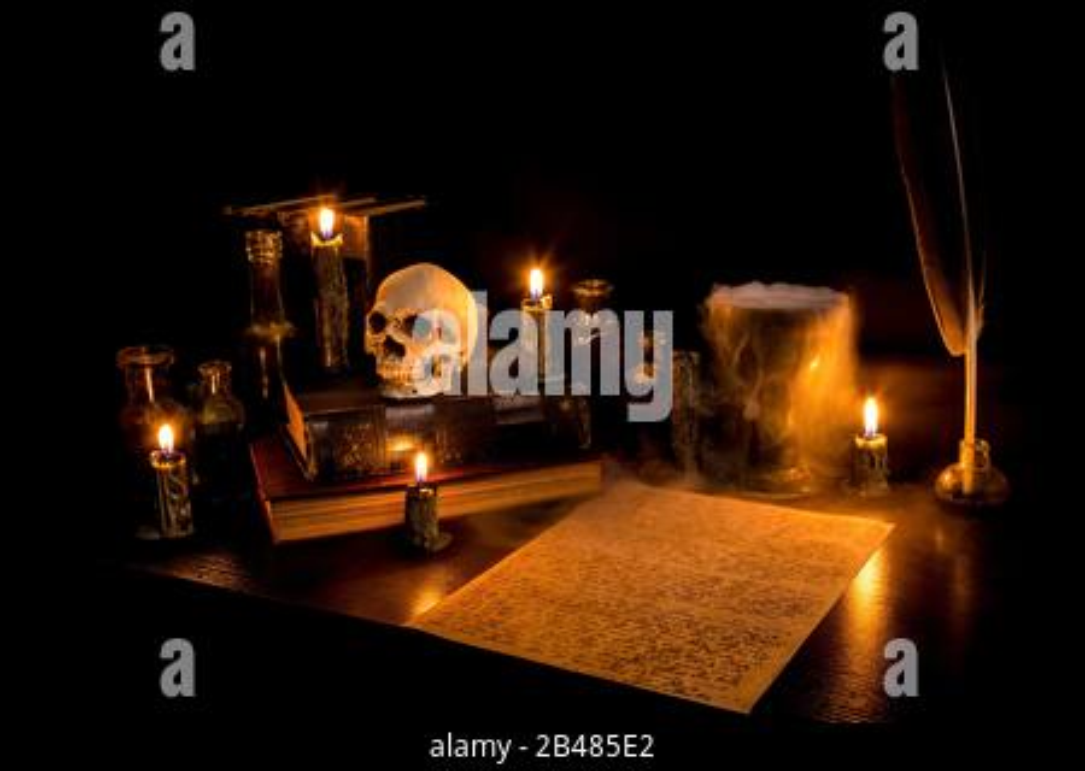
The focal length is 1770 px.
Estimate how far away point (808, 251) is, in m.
1.691
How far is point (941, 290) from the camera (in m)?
1.315
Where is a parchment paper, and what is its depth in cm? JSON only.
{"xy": [664, 593], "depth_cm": 121.0}
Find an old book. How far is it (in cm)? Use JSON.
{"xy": [389, 492], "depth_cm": 132.1}
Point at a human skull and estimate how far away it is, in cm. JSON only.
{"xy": [420, 331], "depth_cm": 134.5}
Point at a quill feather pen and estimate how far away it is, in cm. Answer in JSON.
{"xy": [941, 232], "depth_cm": 129.7}
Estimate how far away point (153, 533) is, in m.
1.333
